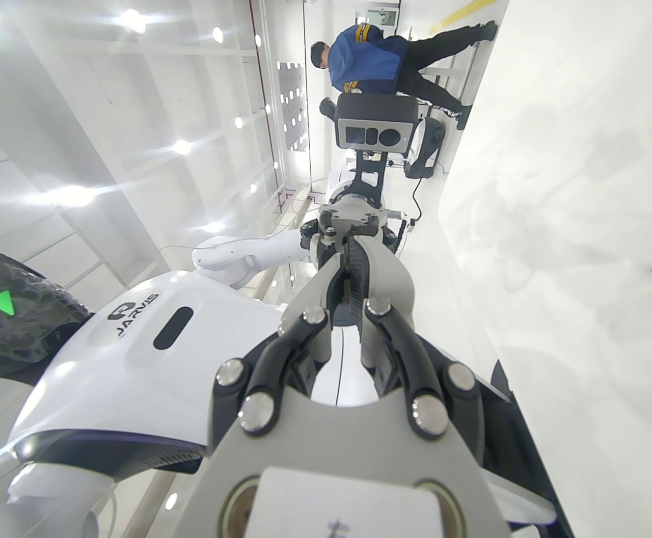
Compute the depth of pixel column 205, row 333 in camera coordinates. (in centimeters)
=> Around 35.8 cm.
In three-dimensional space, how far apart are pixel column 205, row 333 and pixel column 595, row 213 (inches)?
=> roughly 19.9 in
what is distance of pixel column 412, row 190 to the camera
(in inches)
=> I'd say 144.8 in.
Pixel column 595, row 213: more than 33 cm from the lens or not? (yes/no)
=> No.
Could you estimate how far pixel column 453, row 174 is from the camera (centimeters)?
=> Depth: 55.4 cm.
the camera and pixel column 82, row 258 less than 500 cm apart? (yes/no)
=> Yes.
